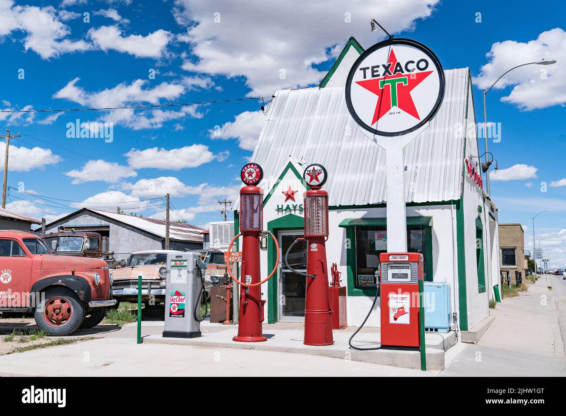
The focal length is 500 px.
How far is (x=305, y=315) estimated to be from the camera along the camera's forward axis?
895 centimetres

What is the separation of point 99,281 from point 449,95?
9.93 meters

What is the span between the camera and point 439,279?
1115 centimetres

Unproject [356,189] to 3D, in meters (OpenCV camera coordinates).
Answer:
(1.80, -0.45, 12.39)

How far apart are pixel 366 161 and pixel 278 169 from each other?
2332 mm

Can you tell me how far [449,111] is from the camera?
13.0m

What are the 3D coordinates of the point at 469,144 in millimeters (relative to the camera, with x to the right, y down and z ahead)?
(5102, -1750, 13773)

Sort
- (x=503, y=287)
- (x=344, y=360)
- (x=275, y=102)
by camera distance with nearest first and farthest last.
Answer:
(x=344, y=360), (x=275, y=102), (x=503, y=287)

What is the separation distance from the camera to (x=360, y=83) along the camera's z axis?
9844mm

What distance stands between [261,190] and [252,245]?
3.54ft

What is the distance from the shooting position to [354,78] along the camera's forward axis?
9.95 meters

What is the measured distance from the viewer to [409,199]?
1156 cm

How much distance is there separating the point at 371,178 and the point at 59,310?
7.83 meters

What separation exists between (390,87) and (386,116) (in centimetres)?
62

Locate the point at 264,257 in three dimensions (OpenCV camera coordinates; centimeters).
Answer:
(-46, 126, 1287)

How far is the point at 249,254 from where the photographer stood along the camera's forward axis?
375 inches

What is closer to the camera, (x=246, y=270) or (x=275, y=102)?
(x=246, y=270)

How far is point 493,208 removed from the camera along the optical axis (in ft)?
66.9

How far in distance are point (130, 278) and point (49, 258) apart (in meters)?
2.63

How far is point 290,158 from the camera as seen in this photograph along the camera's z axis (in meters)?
12.9

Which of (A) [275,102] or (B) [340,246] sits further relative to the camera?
(A) [275,102]
